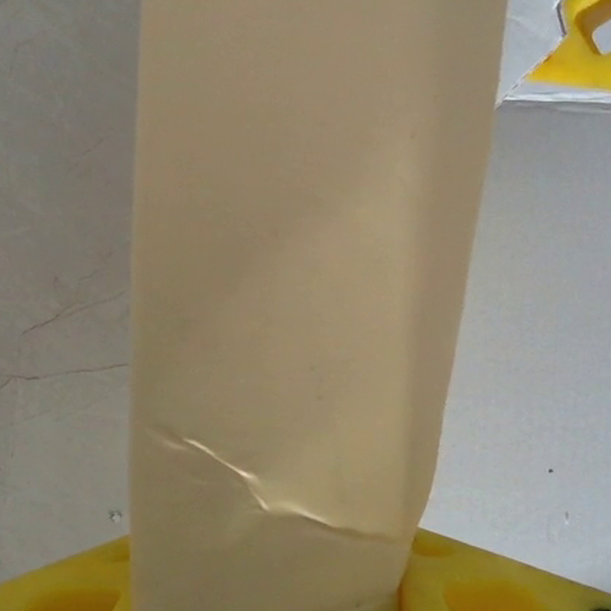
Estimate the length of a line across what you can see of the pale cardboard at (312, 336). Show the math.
Actual size ≈ 3.6 cm
Opposite edges: (134, 329), (455, 342)
Size in pixels = sqrt((455 - 134)^2 + (342 - 329)^2) = 321 px
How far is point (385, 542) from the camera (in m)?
0.066
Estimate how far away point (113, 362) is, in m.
0.198
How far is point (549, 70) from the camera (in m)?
0.118
